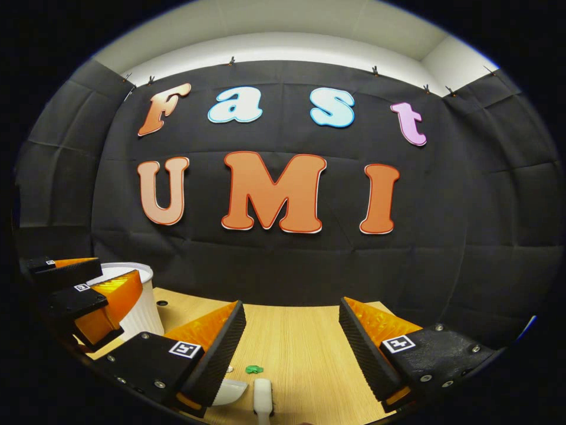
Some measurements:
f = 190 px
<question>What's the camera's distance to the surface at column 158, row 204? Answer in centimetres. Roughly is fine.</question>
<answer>68 centimetres.</answer>
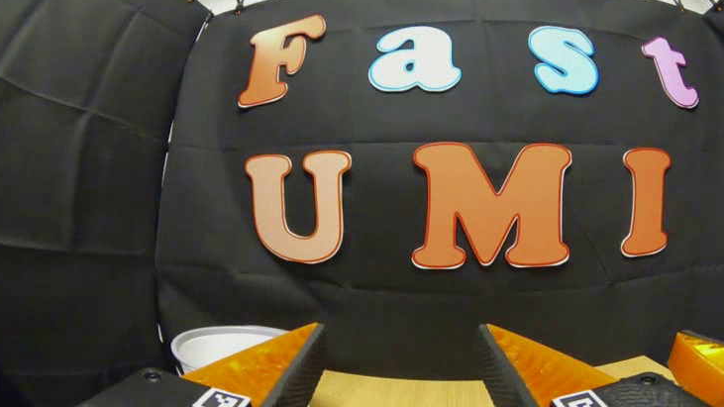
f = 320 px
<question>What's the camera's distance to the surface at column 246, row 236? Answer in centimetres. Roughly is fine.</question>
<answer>90 centimetres.</answer>
